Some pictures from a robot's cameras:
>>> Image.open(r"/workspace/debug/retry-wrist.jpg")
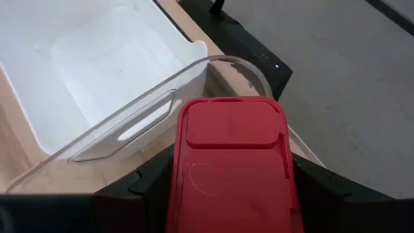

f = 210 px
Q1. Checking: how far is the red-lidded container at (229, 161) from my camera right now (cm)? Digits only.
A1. 8.0

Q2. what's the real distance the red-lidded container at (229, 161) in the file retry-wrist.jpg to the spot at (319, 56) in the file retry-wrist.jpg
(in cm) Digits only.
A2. 139.8

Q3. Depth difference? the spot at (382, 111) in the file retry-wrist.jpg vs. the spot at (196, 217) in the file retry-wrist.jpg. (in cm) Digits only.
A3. 106.5

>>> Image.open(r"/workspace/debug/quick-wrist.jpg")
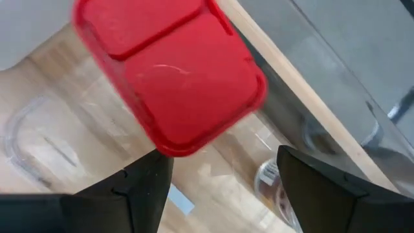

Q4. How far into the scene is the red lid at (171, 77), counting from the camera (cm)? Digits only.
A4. 7.1

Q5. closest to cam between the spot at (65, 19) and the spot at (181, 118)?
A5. spot at (181, 118)

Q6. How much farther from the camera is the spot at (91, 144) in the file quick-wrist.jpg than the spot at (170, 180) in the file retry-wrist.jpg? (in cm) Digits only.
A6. 6.3

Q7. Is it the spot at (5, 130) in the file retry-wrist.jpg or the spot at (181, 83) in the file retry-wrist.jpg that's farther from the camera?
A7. spot at (5, 130) in the file retry-wrist.jpg

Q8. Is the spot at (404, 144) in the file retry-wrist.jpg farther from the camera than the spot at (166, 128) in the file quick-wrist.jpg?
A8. yes

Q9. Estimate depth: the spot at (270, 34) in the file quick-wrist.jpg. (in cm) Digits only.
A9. 16.1

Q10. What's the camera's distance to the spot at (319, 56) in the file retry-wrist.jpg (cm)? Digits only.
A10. 125.0

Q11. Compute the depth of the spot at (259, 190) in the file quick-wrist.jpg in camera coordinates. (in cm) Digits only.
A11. 15.5

